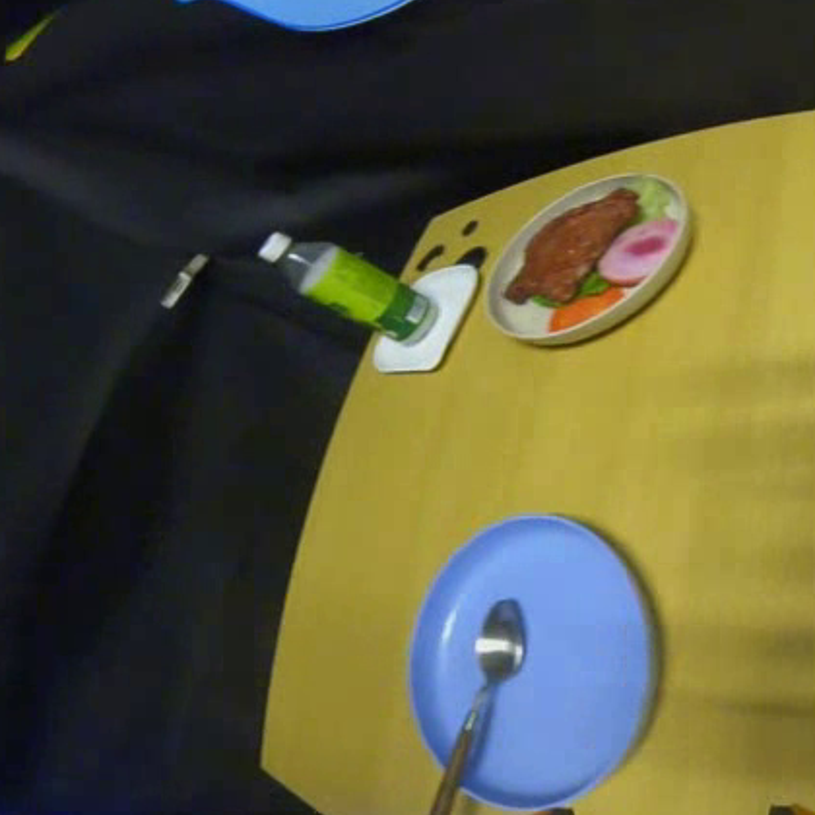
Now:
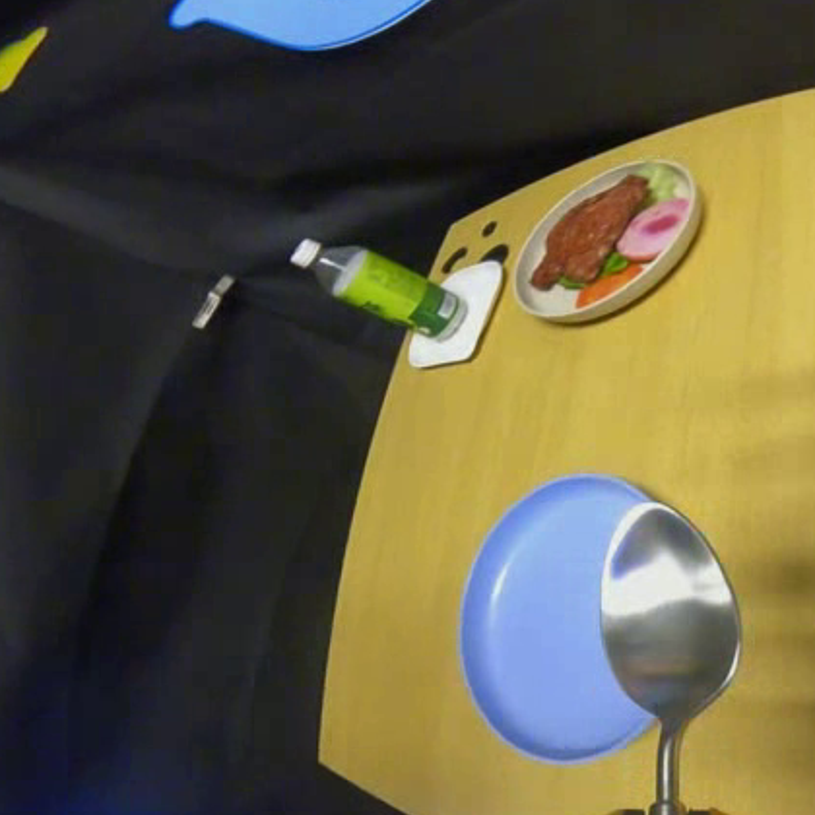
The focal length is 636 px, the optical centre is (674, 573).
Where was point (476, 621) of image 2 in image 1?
[426, 656]
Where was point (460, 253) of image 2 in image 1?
[437, 251]
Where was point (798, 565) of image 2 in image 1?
[752, 633]
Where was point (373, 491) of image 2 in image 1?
[326, 499]
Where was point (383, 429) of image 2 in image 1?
[341, 435]
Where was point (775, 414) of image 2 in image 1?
[745, 470]
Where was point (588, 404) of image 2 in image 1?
[552, 436]
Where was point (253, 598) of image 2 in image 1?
[201, 590]
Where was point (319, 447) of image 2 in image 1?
[277, 438]
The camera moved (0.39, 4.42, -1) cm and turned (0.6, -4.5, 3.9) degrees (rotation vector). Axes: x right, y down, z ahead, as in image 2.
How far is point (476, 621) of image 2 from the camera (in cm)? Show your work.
Match in image 1: (426, 656)
Lens distortion: too large to triangulate
Estimated depth: about 45.8 cm
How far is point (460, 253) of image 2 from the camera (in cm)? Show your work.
Match in image 1: (437, 251)
Lens distortion: too large to triangulate
Estimated depth: about 69.5 cm
